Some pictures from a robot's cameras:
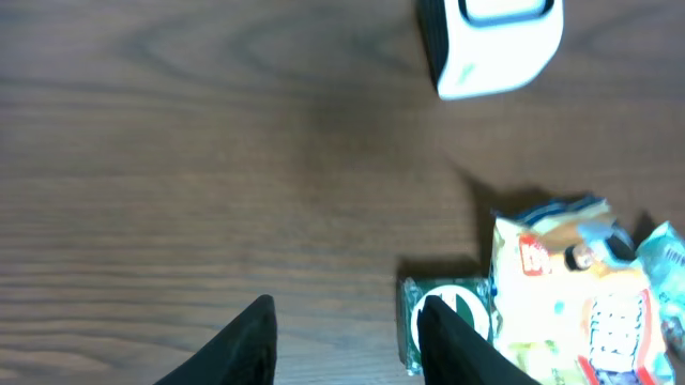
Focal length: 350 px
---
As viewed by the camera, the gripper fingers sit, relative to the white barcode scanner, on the left.
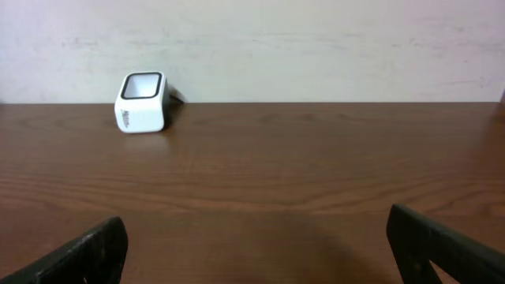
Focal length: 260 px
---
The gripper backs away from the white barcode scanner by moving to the right.
